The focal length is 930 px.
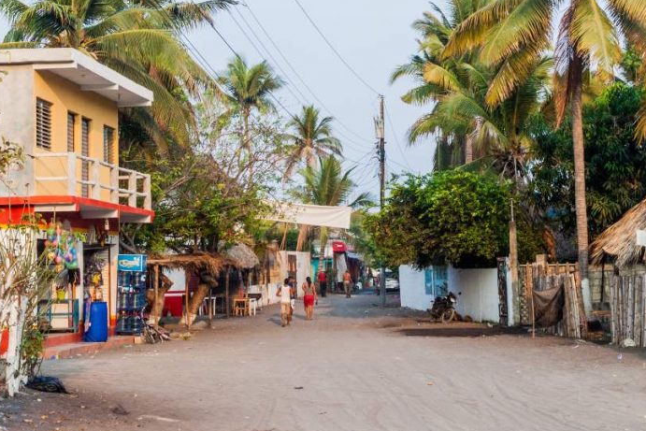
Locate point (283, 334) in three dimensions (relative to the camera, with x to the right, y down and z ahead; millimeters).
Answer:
(-1096, 3330, 26400)

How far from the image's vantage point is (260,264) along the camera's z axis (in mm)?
45194

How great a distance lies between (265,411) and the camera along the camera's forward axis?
12.1 metres

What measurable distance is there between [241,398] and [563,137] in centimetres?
1957

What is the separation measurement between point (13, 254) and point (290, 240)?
63840 mm

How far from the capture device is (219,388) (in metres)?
14.5

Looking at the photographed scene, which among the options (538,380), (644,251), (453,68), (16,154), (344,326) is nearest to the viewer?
(16,154)

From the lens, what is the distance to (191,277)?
3867 cm

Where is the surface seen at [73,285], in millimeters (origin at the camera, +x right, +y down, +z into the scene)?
(-6040, 1691, 22951)

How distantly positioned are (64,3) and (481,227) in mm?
13888

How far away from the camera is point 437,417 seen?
11.4 meters

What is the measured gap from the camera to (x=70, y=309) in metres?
23.0

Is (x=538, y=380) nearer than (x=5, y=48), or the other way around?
(x=538, y=380)

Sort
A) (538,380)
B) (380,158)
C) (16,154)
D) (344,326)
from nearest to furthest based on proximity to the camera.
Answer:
(16,154), (538,380), (344,326), (380,158)

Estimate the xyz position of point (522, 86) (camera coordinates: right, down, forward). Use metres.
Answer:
(6.47, -4.19, 29.93)

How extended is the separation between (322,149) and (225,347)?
3788cm

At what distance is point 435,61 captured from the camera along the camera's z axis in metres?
39.0

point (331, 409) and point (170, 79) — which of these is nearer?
point (331, 409)

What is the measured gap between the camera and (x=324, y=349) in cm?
2117

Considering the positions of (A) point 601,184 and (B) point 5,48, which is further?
(A) point 601,184

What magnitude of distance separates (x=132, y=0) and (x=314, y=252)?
4781 centimetres

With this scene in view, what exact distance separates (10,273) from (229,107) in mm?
21632

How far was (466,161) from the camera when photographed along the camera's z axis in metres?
37.7
